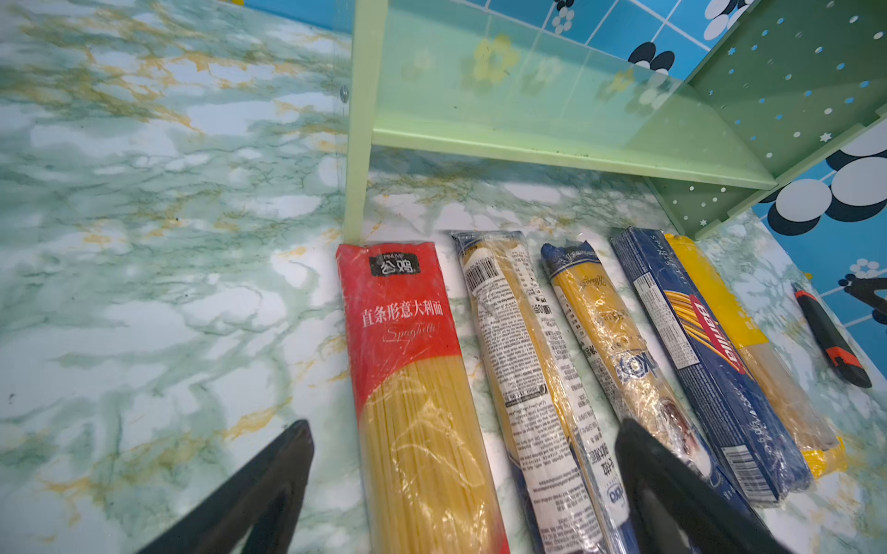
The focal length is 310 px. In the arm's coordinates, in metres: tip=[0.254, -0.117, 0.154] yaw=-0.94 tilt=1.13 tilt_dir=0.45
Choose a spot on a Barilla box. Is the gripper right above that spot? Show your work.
Barilla box: at (753, 443)
Where the gripper would land: (391, 467)
Gap right in the picture ≈ 0.316 m
Gap up in the picture ≈ 0.018 m
Picture right, in the arm's axes = (cos(yaw), sin(yaw)) = (cos(-0.94), sin(-0.94)) = (0.590, -0.808)
Picture up, in the arm's axes = (-sin(yaw), cos(yaw)) = (0.808, 0.590)
Move = gap right × picture right + gap up × picture up = 0.316 × (0.590, -0.808) + 0.018 × (0.808, 0.590) = (0.201, -0.245) m
New position = tip + move = (0.254, -0.117) + (0.201, -0.245) = (0.455, -0.362) m
Distance to move = √(0.201² + (-0.245)²) = 0.317 m
Lined up (within 0.02 m)? 0.317 ≥ 0.02, so no
